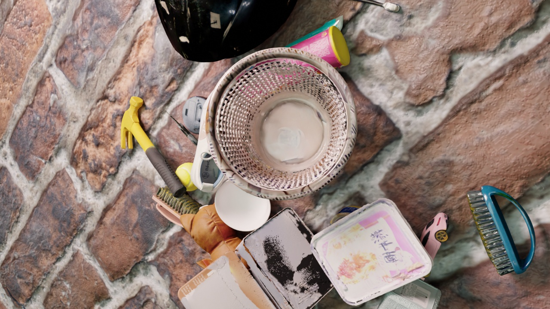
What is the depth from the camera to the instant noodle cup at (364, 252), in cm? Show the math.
Edges: (328, 277), (411, 228)
Actual span parallel to the image plane ≈ 16.4 cm
Span in pixels = √((411 - 328)² + (277 - 228)²) = 96 px
Focal length ≈ 390 px
Distance from the camera = focal length × actual span / span in pixels = 390 × 16.4 / 96 = 66.6 cm
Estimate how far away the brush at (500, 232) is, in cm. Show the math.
Edges: (485, 185), (521, 273)
Actual span parallel to the image plane ≈ 14.7 cm
Span in pixels = √((521 - 485)² + (273 - 185)²) = 95 px
Distance from the camera = focal length × actual span / span in pixels = 390 × 14.7 / 95 = 60.3 cm
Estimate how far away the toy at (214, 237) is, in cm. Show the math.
Edges: (198, 210), (233, 252)
Actual span parallel to the image plane ≈ 11.9 cm
Span in pixels = √((233 - 198)² + (252 - 210)²) = 55 px
Distance from the camera = focal length × actual span / span in pixels = 390 × 11.9 / 55 = 84.4 cm
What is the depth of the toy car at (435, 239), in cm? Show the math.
Edges: (447, 215), (424, 249)
Actual span parallel to the image plane ≈ 6.8 cm
Span in pixels = √((447 - 424)² + (249 - 215)²) = 41 px
Distance from the camera = focal length × actual span / span in pixels = 390 × 6.8 / 41 = 64.7 cm
